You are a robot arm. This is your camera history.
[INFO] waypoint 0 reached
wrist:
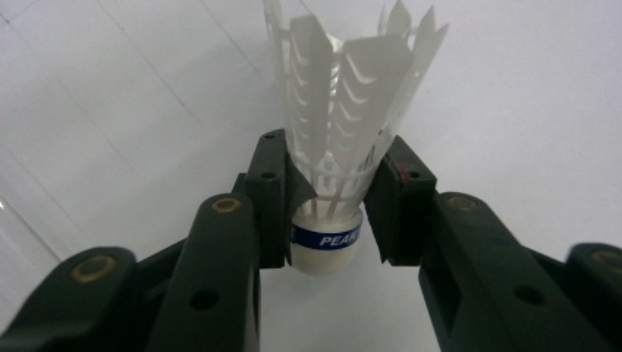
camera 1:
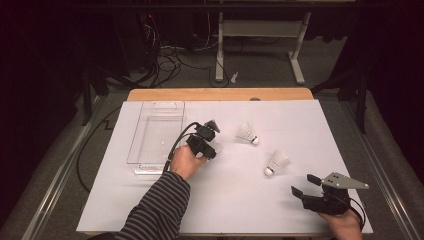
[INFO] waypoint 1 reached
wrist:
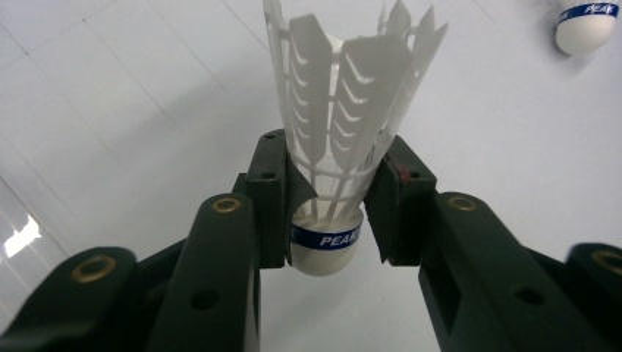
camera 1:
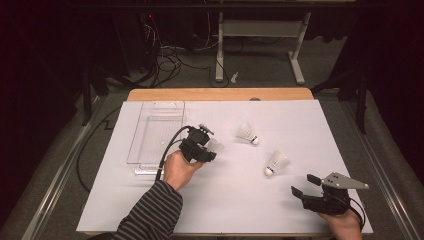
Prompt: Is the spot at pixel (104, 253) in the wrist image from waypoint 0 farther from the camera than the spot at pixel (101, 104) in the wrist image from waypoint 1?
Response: No.

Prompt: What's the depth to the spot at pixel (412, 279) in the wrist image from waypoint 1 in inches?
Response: 6.2 in.

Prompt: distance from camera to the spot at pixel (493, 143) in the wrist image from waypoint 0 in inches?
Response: 5.2 in.

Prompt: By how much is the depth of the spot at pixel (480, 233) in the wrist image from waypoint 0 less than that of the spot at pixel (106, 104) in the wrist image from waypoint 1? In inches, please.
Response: 3.2 in.

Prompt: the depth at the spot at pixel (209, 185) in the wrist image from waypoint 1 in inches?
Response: 5.9 in.

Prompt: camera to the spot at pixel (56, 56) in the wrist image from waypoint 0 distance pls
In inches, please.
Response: 4.6 in.

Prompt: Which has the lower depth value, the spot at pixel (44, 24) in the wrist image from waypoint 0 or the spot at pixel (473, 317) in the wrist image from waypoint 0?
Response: The spot at pixel (473, 317) in the wrist image from waypoint 0.

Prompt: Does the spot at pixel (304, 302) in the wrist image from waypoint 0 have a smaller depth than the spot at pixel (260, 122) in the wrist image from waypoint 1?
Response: Yes.

